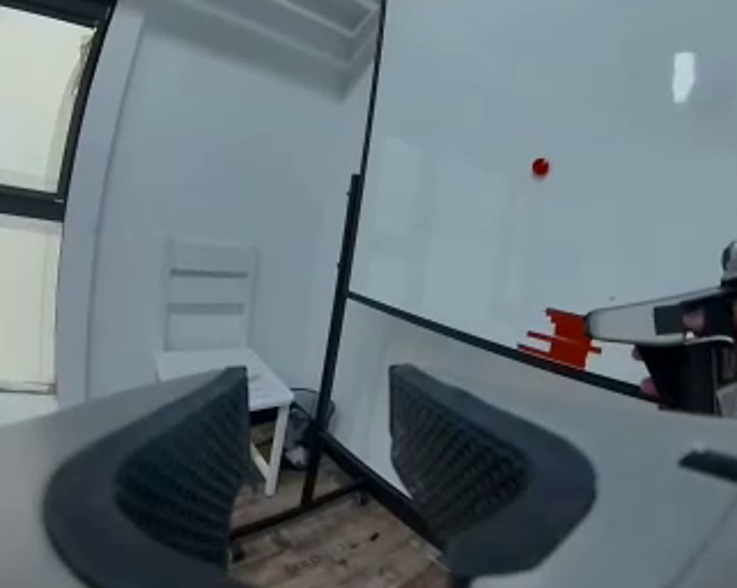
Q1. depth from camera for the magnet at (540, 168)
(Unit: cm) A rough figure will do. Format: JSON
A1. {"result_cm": 58}

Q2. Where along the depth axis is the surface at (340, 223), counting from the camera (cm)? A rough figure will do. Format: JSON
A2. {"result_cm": 147}

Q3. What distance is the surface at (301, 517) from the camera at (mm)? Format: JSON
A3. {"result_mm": 1173}

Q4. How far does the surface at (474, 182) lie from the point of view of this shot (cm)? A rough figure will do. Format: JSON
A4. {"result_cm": 68}

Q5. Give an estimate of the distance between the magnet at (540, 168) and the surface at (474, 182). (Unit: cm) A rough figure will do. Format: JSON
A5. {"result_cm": 14}

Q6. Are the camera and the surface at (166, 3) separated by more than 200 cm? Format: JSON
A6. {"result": false}

